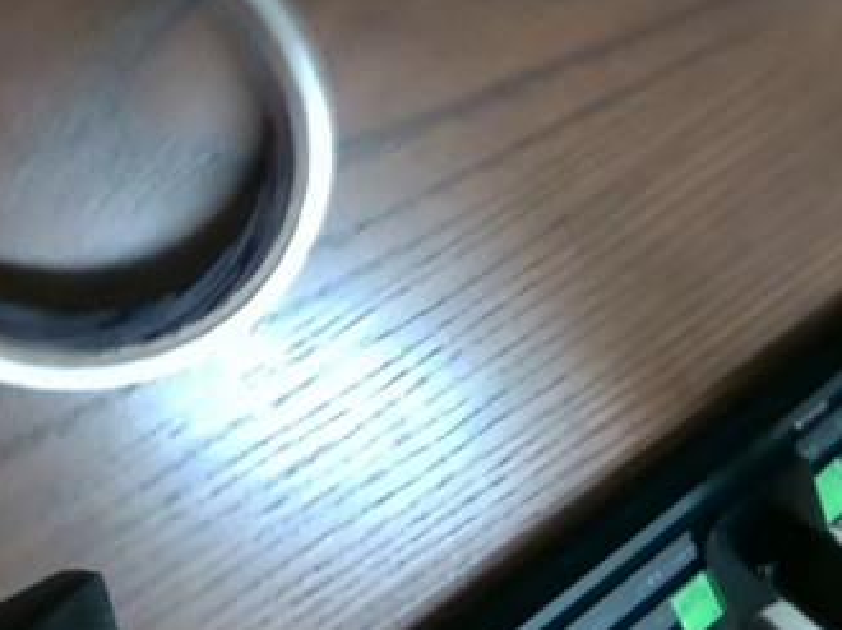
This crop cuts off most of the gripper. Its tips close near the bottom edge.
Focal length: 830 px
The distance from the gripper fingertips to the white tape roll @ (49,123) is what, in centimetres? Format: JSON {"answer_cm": 13.2}
